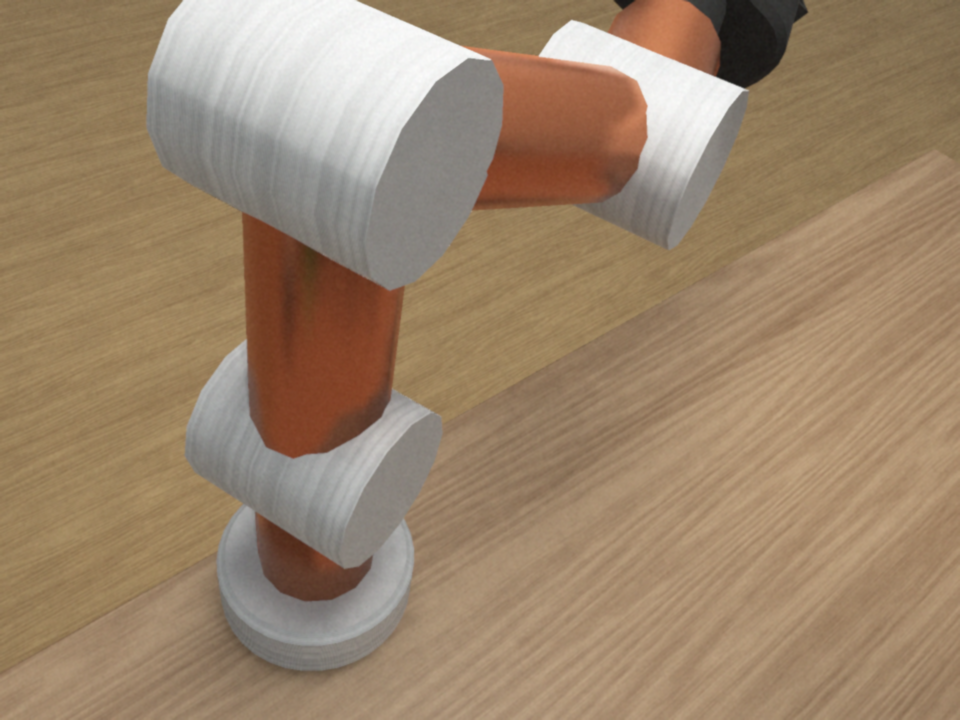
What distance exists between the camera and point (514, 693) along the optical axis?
17.80 inches

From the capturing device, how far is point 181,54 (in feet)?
0.84

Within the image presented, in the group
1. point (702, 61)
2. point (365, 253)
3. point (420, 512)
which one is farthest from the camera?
point (420, 512)

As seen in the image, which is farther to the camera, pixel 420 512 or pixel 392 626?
pixel 420 512

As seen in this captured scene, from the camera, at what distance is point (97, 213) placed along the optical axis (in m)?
1.65

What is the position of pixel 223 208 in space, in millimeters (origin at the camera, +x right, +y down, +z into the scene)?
(-473, -280, 1701)

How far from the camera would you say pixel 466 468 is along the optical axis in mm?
540

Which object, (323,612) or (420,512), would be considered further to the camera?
(420,512)

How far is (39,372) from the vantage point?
1.39 m

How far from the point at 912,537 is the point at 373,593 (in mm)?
327

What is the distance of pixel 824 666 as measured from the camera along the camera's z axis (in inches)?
19.05

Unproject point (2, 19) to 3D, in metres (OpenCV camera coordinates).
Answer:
(-1.053, -0.751, 2.033)

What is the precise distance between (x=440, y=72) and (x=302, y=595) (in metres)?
0.27

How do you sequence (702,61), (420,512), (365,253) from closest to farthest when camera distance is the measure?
1. (365,253)
2. (702,61)
3. (420,512)

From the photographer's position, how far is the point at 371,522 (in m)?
0.37

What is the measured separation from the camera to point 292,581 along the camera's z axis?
422mm

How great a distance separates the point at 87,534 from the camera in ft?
4.01

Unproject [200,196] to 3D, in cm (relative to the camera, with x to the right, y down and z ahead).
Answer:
(-52.0, -30.4, 171.5)

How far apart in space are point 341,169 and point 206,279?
139.9 centimetres

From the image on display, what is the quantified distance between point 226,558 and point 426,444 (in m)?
0.13

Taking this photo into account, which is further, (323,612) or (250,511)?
(250,511)

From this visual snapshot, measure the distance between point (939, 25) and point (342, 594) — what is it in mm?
2826

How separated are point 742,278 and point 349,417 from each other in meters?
0.44
